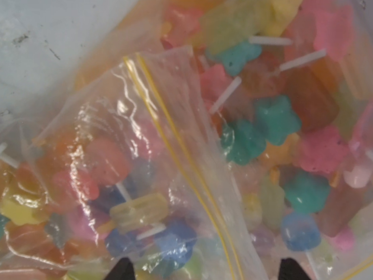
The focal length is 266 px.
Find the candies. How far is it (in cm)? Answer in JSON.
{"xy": [104, 156], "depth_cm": 12.8}
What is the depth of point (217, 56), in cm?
10.5
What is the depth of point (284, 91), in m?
0.114
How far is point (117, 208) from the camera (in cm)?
13.6
